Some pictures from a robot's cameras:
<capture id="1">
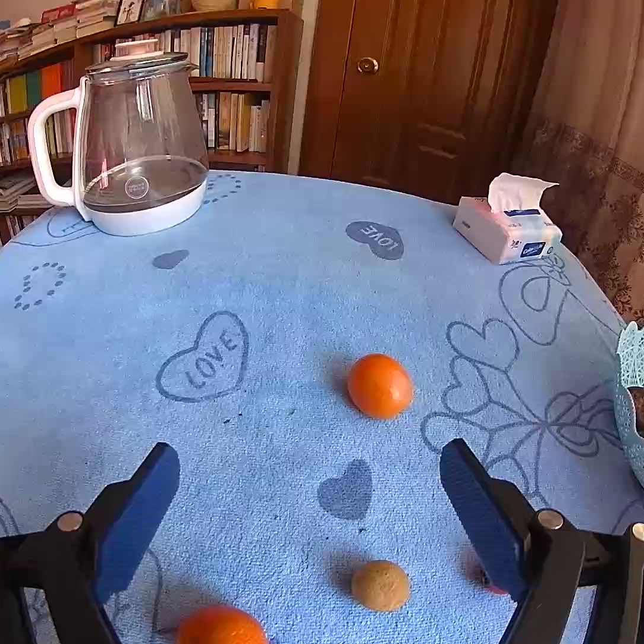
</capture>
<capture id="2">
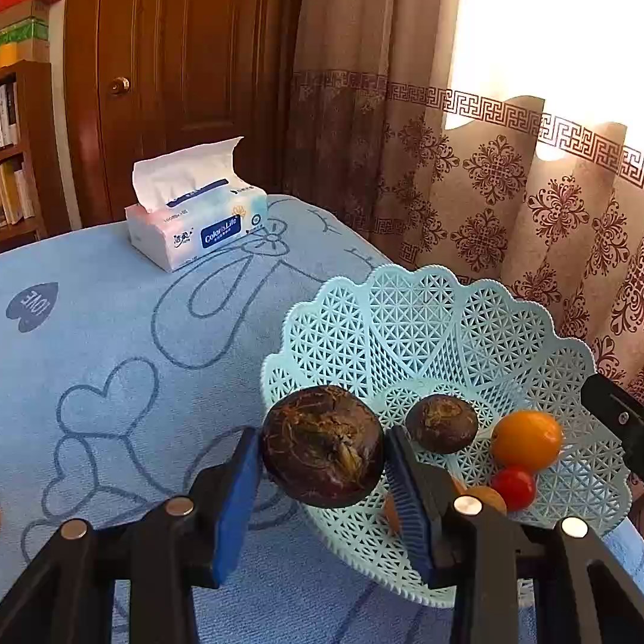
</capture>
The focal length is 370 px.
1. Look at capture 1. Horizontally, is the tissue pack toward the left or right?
Right.
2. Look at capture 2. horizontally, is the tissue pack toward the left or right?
Left.
